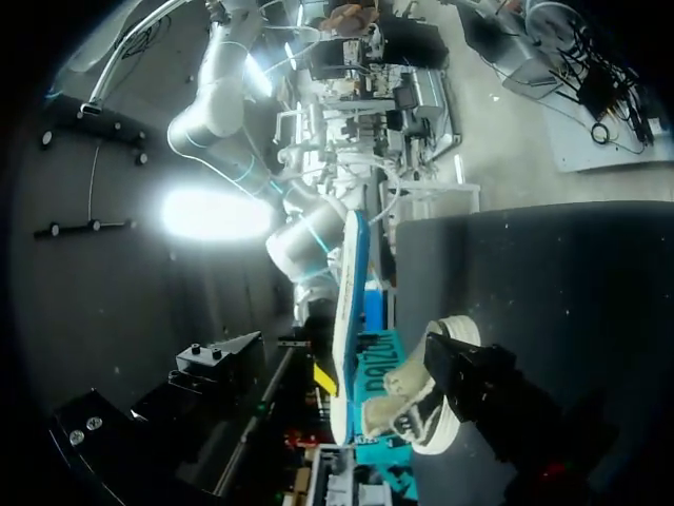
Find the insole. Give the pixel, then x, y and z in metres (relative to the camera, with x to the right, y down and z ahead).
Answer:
[351, 306], at (0.005, 0.033, 0.155)

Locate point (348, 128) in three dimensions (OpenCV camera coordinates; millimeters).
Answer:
(74, -2190, 3243)

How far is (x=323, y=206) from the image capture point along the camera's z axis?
41.3 centimetres

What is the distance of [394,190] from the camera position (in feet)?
4.312

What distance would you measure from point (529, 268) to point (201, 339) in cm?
362.8

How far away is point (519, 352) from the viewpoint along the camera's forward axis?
135mm

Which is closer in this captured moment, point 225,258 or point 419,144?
point 419,144

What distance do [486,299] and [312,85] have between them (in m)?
5.813

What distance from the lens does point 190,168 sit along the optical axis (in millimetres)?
2391

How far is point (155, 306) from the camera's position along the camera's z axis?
1913mm

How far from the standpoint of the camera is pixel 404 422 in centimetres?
21.9

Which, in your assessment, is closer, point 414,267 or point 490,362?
point 490,362

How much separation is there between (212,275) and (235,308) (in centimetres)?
87.3

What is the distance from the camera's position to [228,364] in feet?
0.225

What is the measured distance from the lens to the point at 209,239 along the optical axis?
9.997 ft

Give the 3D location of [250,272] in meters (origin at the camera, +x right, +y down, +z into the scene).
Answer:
(-1.926, 0.259, 4.310)

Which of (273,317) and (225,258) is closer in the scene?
(225,258)

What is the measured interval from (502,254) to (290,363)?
557.7 centimetres
